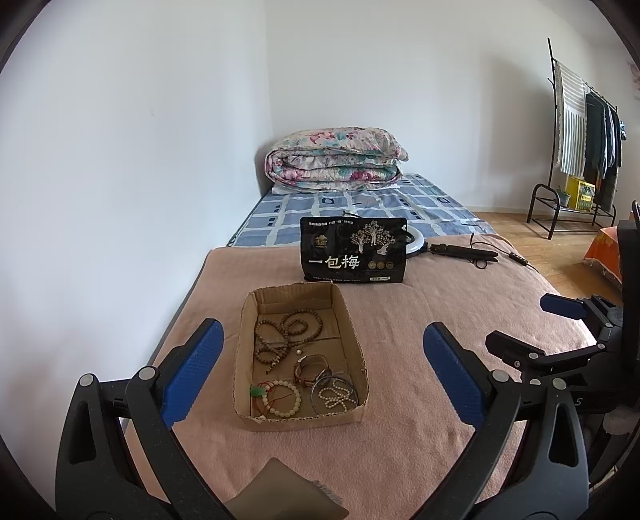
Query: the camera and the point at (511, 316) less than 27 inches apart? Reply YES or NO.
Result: YES
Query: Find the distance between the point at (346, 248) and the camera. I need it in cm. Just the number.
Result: 54
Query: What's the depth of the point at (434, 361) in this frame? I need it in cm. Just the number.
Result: 9
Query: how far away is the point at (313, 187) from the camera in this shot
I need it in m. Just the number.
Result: 1.24
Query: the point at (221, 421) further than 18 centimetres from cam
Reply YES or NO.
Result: YES
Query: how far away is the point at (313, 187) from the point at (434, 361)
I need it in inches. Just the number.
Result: 48
